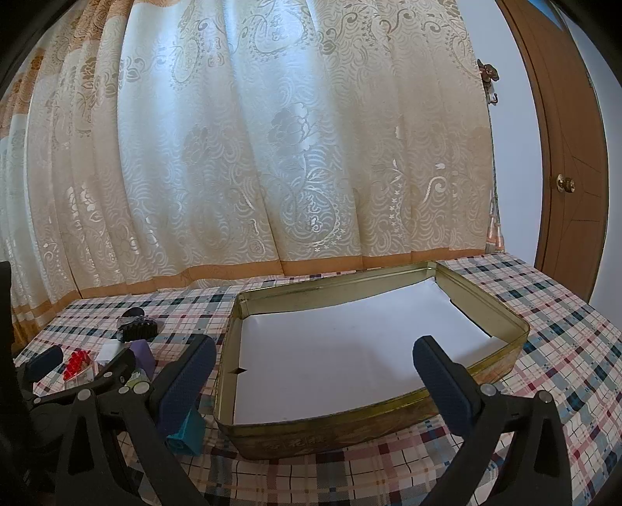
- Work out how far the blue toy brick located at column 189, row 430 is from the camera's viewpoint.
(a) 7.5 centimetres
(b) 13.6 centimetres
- b
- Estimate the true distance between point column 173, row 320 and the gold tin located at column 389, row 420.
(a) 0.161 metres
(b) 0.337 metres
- b
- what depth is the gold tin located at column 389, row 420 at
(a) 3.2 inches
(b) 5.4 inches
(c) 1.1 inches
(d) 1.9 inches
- b
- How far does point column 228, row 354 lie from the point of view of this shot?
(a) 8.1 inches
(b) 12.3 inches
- a
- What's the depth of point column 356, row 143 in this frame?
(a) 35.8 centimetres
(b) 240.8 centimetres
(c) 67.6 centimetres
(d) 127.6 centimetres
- a
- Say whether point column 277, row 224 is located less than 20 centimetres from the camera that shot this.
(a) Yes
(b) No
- b
